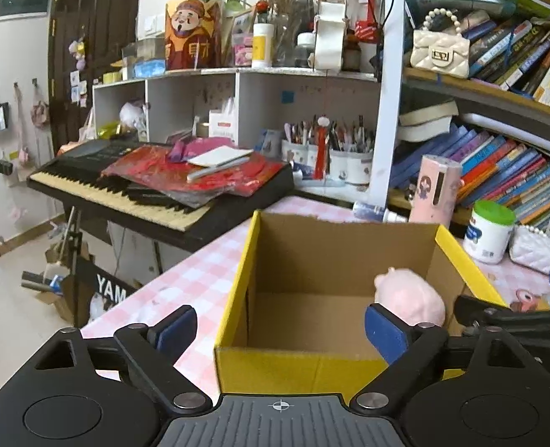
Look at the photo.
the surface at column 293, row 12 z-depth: 71.9cm
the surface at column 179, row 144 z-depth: 83.3cm
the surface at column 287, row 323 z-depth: 36.5cm
